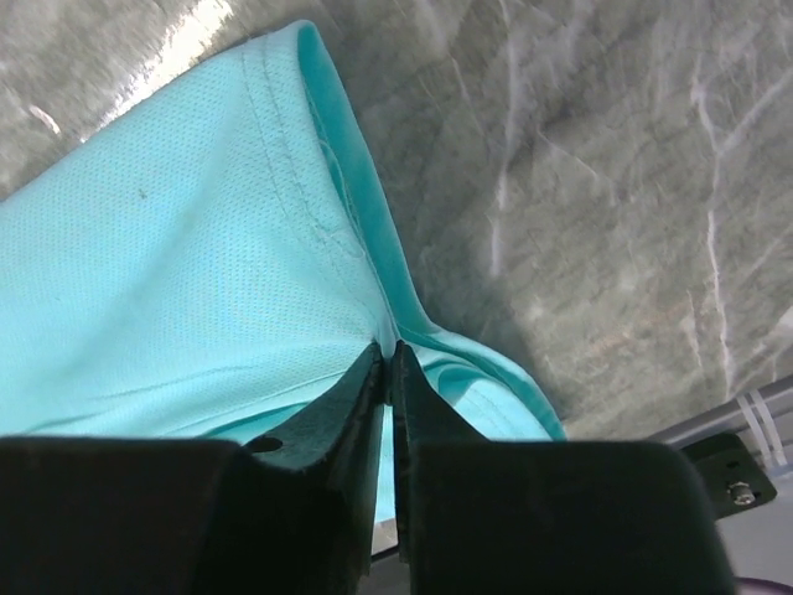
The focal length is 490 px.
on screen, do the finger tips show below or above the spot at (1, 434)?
Above

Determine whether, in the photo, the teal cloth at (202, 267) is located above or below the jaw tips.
Above

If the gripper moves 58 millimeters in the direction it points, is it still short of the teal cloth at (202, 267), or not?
No

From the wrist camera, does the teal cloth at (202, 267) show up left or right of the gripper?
left

